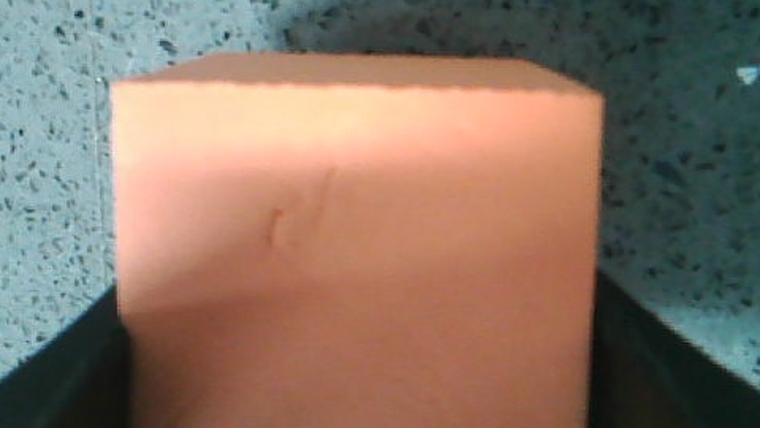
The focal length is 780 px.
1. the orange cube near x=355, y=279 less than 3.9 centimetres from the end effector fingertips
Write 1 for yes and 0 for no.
1
